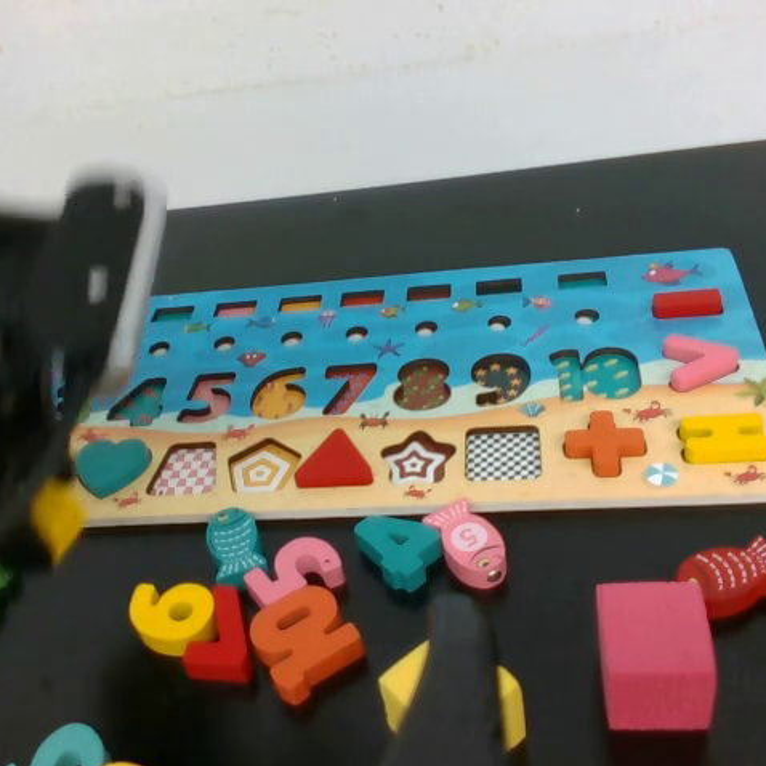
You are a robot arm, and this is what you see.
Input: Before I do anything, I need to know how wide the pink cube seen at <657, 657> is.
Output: 32 mm
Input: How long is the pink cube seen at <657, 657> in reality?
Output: 45 mm
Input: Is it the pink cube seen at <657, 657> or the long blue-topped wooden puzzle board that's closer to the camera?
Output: the pink cube
